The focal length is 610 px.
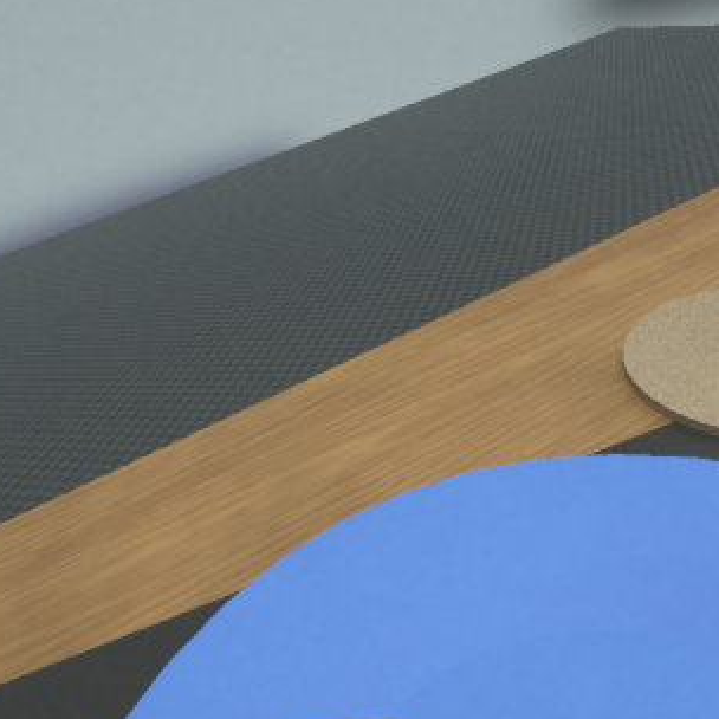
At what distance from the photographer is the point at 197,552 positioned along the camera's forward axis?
21.7cm

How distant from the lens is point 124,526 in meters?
0.238

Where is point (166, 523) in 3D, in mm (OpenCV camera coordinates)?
(-77, 67, 234)

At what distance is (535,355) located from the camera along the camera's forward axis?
0.276m

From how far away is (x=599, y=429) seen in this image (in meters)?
0.226

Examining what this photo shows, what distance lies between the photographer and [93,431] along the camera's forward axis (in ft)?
6.495

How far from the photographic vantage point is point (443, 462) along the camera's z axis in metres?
0.229

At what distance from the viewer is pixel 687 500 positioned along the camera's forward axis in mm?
170

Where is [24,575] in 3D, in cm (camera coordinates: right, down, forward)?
(-13.1, 8.6, 22.6)

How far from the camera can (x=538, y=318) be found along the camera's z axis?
30.3 centimetres

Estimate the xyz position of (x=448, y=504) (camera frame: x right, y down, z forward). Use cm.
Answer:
(2.8, 4.8, 18.6)

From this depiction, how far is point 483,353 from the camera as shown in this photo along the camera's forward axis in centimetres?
28.7
